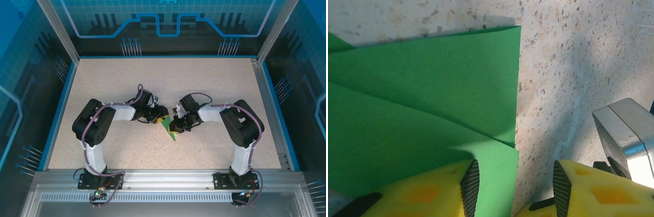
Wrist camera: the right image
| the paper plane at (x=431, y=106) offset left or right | 2.6 cm to the left |
